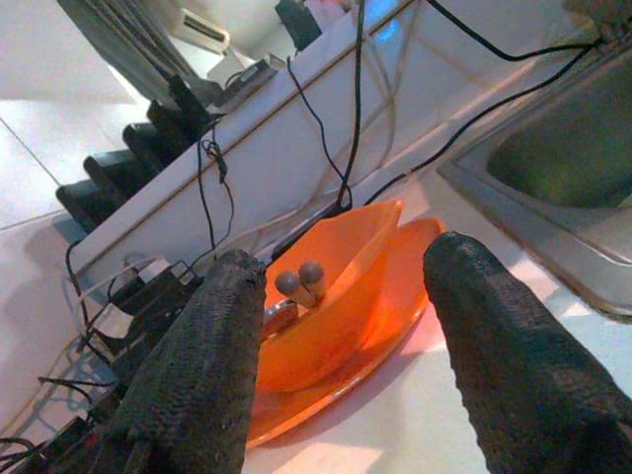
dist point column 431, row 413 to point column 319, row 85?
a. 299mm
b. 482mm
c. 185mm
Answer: b
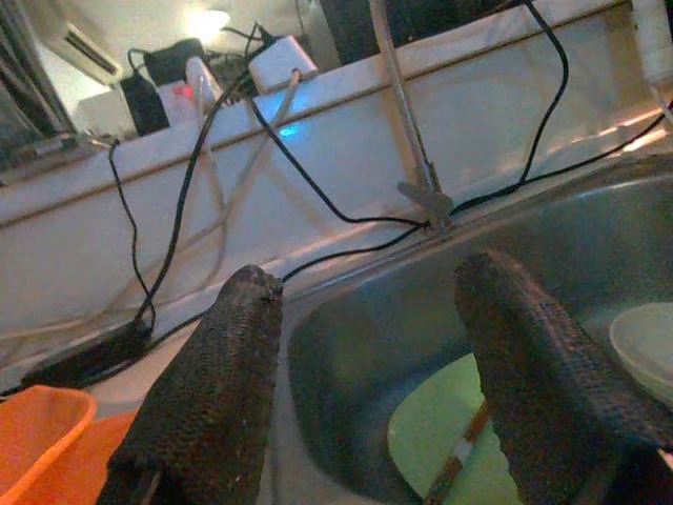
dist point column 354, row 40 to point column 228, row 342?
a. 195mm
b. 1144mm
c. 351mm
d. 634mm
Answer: d
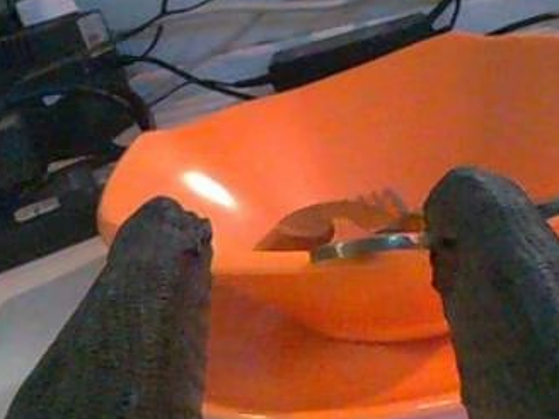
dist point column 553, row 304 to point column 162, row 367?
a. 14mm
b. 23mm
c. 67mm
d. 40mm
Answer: d
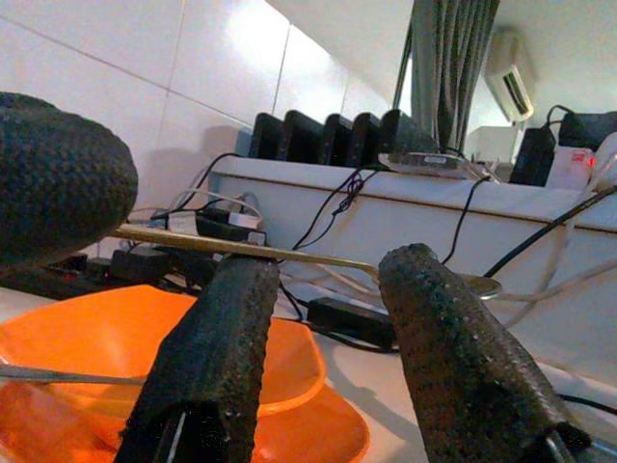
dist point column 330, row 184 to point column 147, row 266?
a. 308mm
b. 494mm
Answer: a
